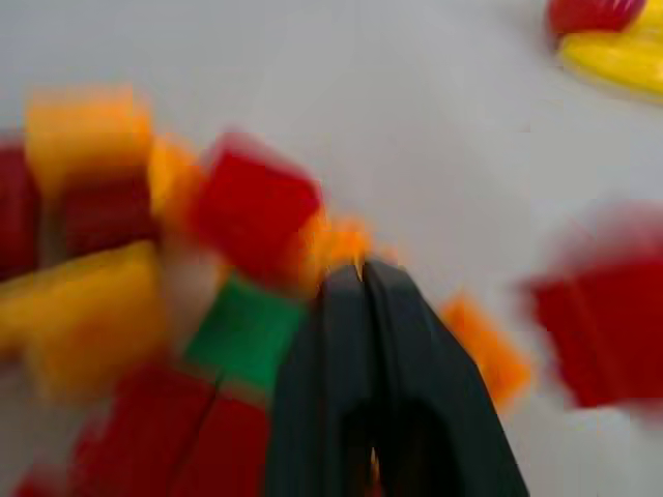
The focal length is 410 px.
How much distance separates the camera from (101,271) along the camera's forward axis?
120 millimetres

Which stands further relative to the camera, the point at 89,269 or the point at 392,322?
the point at 89,269

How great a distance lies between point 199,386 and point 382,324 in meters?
0.069

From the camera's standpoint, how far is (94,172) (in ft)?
0.472

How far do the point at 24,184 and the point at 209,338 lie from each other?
84 millimetres

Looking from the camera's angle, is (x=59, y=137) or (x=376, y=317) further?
(x=59, y=137)

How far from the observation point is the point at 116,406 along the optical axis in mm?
111

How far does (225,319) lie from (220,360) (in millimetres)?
13

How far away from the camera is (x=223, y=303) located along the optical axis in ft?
0.420

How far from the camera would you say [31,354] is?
110mm

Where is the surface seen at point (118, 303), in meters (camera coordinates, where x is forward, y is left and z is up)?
(0.117, 0.060, -0.016)

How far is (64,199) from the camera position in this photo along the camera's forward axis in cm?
14.3

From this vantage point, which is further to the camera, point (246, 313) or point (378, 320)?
point (246, 313)

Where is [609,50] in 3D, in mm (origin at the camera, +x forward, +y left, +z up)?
(305, -213, 149)

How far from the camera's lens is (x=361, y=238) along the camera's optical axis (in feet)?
0.496

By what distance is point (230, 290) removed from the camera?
0.130 m
